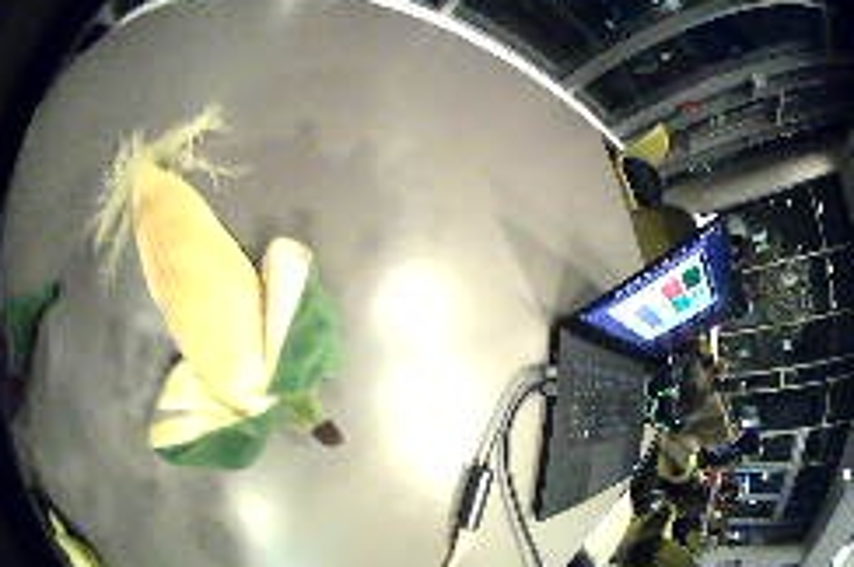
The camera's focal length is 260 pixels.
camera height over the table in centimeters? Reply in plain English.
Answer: The camera is 20 cm above the table.
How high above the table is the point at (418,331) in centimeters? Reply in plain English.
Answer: The point at (418,331) is 0 cm above the table.
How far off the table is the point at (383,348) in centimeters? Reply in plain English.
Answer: Relative to the table, the height of the point at (383,348) is 0 cm.
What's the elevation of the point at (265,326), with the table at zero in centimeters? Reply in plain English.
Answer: Relative to the table, the height of the point at (265,326) is 6 cm.
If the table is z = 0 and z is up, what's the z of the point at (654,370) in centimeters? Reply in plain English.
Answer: The point at (654,370) is 3 cm above the table.
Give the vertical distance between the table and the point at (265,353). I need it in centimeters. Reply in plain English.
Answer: Measured up from the table, the point at (265,353) is at 6 cm.
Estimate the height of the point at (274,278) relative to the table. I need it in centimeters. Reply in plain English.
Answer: Measured up from the table, the point at (274,278) is at 6 cm.
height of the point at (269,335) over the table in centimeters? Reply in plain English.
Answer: The point at (269,335) is 7 cm above the table.
